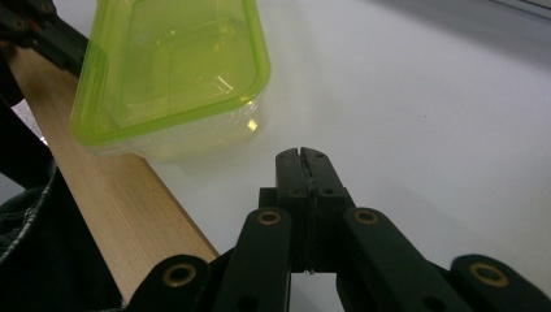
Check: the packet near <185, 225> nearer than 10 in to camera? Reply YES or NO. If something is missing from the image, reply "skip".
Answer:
skip
